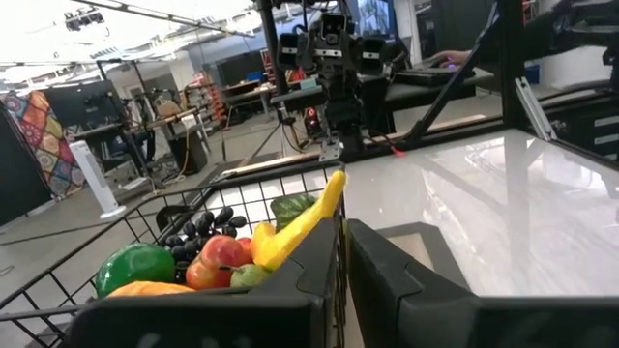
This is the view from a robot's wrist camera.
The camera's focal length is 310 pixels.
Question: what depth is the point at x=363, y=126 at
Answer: 67.1cm

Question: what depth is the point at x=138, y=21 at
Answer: 420.3cm

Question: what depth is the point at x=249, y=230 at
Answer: 45.4cm

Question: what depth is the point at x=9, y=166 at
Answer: 359.0cm

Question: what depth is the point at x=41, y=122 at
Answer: 365.0cm

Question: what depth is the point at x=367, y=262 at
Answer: 7.6cm

